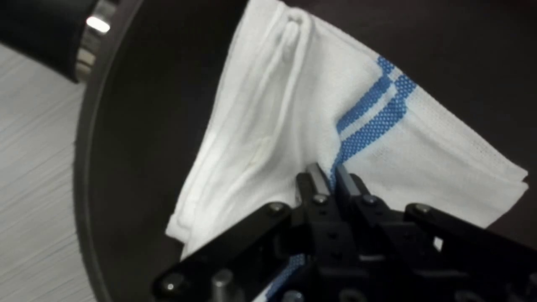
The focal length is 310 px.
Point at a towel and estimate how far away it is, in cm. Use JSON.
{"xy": [317, 104], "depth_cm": 15.6}
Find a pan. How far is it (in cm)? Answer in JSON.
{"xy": [459, 43], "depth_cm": 15.0}
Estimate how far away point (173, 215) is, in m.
0.168
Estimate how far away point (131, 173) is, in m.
0.146
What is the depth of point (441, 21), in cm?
14.8
